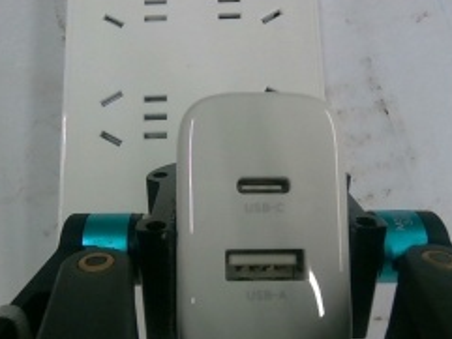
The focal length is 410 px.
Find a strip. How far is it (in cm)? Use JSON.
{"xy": [190, 51], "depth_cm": 13.6}
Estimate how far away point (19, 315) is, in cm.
7.1
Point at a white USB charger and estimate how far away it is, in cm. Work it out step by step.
Pixel: (263, 238)
Opposite edges: (177, 239), (347, 239)
Apparent size = 347 − 177 = 170 px
Actual size ≈ 3.4 cm
Distance = focal length × actual size ÷ apparent size = 410 × 3.4 ÷ 170 = 8.2 cm
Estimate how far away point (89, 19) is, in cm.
13.8
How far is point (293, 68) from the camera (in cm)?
13.5
